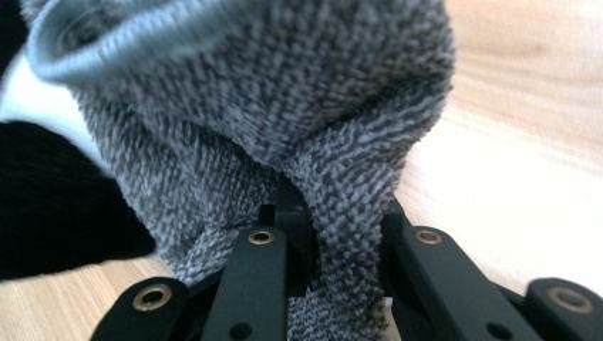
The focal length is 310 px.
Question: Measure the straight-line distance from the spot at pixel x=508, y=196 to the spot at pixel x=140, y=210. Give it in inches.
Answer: 5.5

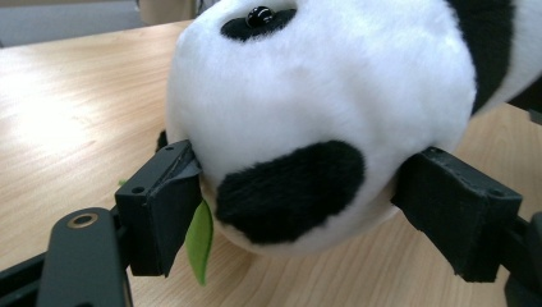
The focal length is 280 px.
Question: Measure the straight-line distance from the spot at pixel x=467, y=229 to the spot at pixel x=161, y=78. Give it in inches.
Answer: 12.0

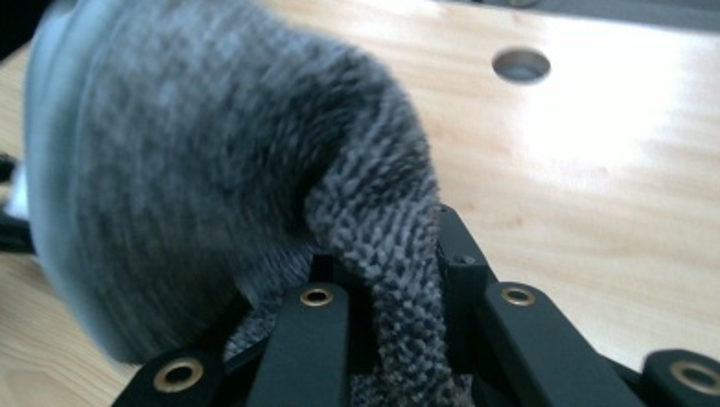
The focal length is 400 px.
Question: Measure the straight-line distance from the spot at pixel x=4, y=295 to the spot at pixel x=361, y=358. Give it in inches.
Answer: 12.9

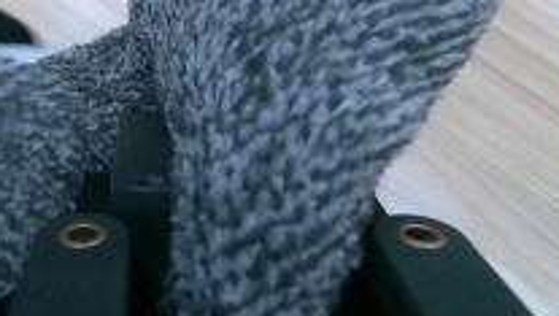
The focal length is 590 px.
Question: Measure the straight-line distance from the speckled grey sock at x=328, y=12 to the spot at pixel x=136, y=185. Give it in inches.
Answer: 1.3

